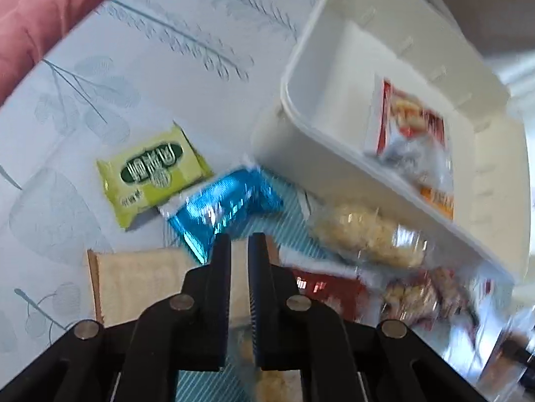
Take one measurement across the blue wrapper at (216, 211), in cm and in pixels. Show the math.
True size ≈ 7.1 cm
Edge pixels: (180, 237), (265, 177)
Size in the image = √((265 − 180)² + (237 − 177)²) = 104 px
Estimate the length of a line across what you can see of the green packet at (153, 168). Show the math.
True size ≈ 6.7 cm
Edge pixels: (107, 197), (191, 145)
Size in the image = √((191 − 107)² + (197 − 145)²) = 99 px
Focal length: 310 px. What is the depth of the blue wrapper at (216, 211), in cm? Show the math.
Depth = focal length × true size ÷ size in the image = 310 × 7.1 ÷ 104 = 21.2 cm
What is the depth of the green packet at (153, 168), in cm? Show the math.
Depth = focal length × true size ÷ size in the image = 310 × 6.7 ÷ 99 = 21.0 cm
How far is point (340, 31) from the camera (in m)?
0.316
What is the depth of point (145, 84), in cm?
23.4
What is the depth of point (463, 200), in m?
0.301
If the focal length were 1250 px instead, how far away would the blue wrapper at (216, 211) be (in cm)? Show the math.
Depth = focal length × true size ÷ size in the image = 1250 × 7.1 ÷ 104 = 85.3 cm
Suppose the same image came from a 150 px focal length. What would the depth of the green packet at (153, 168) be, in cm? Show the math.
Depth = focal length × true size ÷ size in the image = 150 × 6.7 ÷ 99 = 10.2 cm
